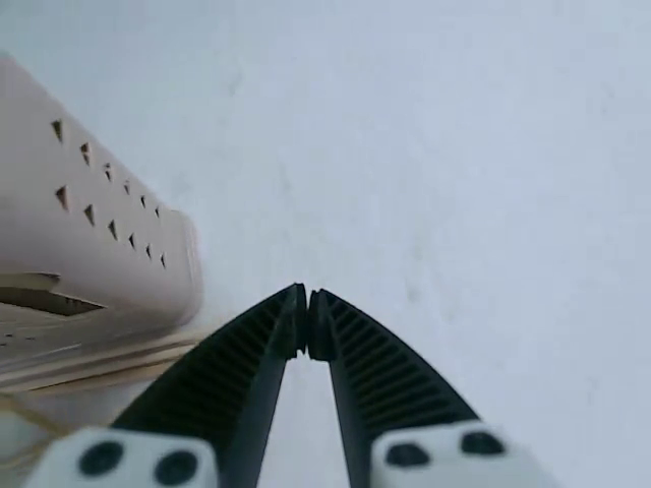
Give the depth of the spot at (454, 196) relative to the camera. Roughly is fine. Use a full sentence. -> The distance between the lens and the spot at (454, 196) is 28 centimetres.
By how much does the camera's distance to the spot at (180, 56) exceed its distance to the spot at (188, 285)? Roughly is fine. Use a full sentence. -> The spot at (180, 56) is more remote from the camera than the spot at (188, 285) by 6 centimetres.
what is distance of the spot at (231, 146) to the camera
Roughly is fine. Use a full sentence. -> The photo places the spot at (231, 146) at a depth of 31 centimetres.
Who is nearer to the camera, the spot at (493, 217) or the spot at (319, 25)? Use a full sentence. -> Between the spot at (493, 217) and the spot at (319, 25), the lens is nearest to the spot at (493, 217).
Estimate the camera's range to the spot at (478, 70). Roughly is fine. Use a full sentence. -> Looking through the camera, the spot at (478, 70) is about 31 centimetres away.
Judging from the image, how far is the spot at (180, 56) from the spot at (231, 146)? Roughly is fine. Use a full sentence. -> The distance of the spot at (180, 56) from the spot at (231, 146) is about 9 centimetres.
